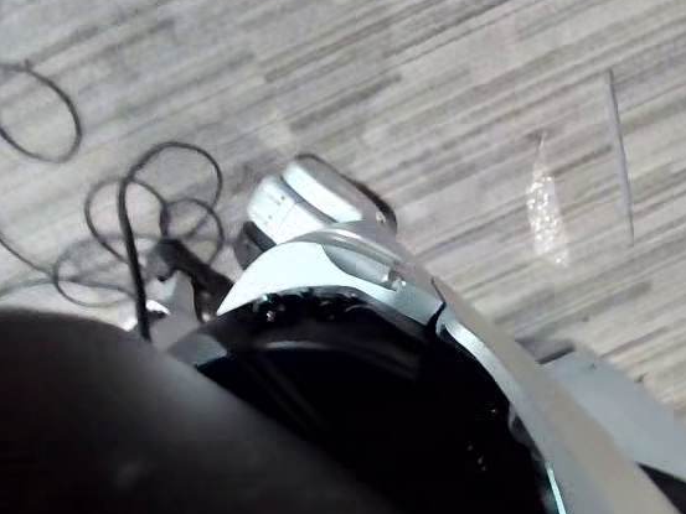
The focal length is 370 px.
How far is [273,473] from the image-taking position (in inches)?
2.46

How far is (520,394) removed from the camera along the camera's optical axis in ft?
0.226

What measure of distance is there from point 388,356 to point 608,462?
0.049 metres

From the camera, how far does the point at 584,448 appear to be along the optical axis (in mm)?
60

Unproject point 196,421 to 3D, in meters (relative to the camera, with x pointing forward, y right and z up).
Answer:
(0.064, -0.025, -0.028)

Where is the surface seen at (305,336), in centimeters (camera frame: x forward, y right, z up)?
(10.1, -1.0, -2.2)

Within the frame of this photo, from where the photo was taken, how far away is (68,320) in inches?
2.77

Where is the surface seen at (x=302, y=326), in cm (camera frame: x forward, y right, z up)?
(10.5, -1.1, -2.0)

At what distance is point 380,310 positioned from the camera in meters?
0.107

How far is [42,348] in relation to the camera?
63mm

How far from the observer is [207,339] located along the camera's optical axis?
112 millimetres

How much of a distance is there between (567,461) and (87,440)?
0.072m

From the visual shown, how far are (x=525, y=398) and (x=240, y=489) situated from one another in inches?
2.05

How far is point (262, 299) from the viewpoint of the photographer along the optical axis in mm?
118

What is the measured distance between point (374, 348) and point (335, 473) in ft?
0.125

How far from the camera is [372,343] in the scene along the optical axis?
0.323 ft

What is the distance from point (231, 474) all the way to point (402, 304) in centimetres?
6.1
